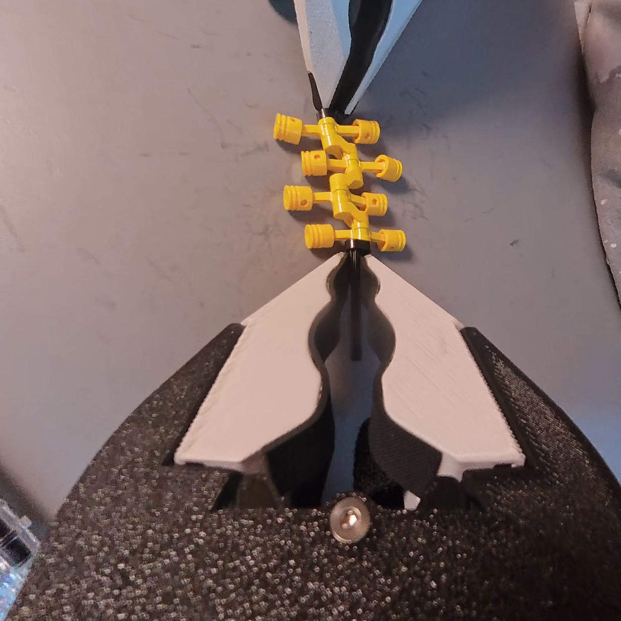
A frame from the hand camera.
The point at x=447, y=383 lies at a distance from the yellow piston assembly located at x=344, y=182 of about 0.098m.
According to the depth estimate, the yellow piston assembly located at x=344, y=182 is 0.144m from the camera.
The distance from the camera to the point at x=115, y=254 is 0.130m.
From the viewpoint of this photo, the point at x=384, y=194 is 0.150m away.
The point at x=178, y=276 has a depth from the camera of 0.135m.
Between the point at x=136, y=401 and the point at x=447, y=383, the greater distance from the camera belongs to the point at x=136, y=401.
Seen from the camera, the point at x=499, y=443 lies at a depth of 0.064m.
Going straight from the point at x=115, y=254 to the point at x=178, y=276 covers 0.020m.
